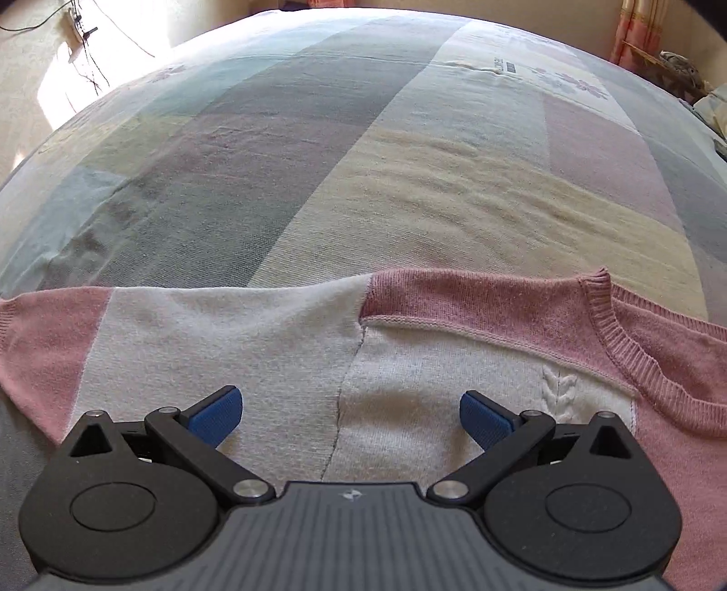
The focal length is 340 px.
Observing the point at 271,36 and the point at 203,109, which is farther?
the point at 271,36

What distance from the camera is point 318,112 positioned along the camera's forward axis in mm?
315

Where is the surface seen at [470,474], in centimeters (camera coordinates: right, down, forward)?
(2.4, 3.4, 6.2)

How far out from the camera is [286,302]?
0.19 metres

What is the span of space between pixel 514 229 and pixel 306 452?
0.638 ft

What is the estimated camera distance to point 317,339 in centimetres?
17.2

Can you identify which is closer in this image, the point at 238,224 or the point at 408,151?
the point at 238,224

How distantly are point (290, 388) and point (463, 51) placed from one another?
0.62 meters

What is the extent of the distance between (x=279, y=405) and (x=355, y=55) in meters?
0.54

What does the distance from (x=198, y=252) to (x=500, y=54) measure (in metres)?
0.64

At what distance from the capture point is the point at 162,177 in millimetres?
281

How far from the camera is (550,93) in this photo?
35.6cm

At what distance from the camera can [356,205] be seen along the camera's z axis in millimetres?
231

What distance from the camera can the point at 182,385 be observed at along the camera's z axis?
6.48 inches

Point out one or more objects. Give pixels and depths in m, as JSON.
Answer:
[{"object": "ribbed neckline", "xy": [626, 336], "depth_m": 0.167}]

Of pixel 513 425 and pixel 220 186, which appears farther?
pixel 220 186

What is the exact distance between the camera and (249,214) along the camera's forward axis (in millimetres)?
236

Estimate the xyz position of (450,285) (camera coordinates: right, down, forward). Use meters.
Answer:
(0.055, -0.016, 0.185)
